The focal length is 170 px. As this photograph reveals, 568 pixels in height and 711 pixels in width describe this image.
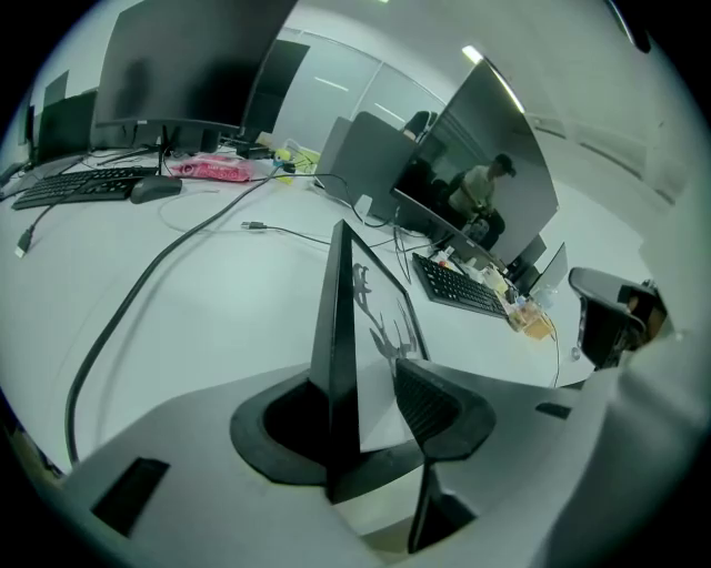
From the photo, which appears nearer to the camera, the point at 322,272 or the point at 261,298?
the point at 261,298

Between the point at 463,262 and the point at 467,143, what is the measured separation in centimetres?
50.4

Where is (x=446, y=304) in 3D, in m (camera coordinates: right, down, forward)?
(0.177, 0.045, 0.310)

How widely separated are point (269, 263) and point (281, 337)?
0.312ft

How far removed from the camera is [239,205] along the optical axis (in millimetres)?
234

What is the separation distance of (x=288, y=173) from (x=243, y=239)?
12.70 inches

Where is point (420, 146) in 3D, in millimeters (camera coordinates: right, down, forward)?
(121, -261, 258)

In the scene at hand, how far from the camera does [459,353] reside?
0.228 meters

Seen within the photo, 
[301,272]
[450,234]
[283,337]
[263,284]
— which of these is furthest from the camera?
[450,234]

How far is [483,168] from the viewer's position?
0.285 metres

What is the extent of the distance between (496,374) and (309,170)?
744 millimetres

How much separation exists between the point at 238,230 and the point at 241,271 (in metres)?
0.082

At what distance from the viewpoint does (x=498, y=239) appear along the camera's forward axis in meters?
0.444

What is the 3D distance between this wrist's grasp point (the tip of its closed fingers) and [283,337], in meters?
0.075

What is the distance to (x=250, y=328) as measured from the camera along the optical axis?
0.123 m

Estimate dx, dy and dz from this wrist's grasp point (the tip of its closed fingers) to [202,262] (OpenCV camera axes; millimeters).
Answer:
(-169, -74, 28)

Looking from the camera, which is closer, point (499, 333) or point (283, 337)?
point (283, 337)

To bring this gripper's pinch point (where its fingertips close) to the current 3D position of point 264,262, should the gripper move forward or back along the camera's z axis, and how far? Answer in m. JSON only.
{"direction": "forward", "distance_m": 0.071}

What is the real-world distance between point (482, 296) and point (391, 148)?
18.84 inches

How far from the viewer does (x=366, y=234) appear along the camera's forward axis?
372mm

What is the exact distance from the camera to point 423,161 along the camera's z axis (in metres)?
0.279

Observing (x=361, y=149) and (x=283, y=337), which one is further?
(x=361, y=149)

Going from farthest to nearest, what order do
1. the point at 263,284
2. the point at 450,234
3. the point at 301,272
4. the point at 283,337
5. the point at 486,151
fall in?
1. the point at 450,234
2. the point at 486,151
3. the point at 301,272
4. the point at 263,284
5. the point at 283,337

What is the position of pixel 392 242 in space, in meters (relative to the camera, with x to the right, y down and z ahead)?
(0.089, -0.101, 0.410)

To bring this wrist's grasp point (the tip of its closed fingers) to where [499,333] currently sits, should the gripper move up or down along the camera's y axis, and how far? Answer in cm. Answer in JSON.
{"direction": "down", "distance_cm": 8.4}

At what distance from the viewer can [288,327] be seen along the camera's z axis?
141 millimetres

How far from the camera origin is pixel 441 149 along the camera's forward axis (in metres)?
0.260
